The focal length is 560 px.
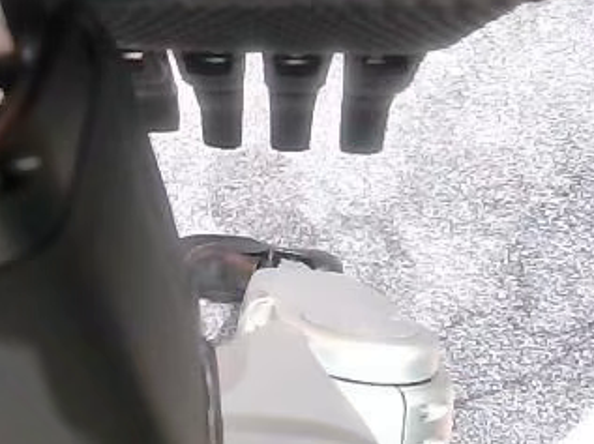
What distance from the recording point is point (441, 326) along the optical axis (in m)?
0.58

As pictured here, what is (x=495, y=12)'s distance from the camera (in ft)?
0.23

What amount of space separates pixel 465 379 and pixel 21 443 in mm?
570

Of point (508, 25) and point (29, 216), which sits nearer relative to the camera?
point (29, 216)

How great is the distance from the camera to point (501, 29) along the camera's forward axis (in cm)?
58.8

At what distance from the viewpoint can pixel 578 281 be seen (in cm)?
59.4

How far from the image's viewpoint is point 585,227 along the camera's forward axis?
0.59 m

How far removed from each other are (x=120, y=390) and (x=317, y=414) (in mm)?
146

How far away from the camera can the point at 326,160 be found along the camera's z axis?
22.41 inches

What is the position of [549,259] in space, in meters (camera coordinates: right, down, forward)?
(0.251, 0.035, 0.592)

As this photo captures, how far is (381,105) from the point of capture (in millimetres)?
180

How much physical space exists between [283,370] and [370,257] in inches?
13.73

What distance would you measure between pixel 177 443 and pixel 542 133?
58.8 cm

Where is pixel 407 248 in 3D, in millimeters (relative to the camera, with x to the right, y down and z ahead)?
(110, 24, 578)

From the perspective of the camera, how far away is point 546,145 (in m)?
0.59

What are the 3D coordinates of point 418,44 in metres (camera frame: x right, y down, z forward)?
(0.019, -0.027, 0.086)

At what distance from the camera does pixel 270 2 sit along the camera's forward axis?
6.5 centimetres

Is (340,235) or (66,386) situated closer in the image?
(66,386)

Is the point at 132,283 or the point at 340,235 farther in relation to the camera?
the point at 340,235

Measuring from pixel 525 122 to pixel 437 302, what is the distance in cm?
20.2

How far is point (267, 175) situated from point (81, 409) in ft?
1.66
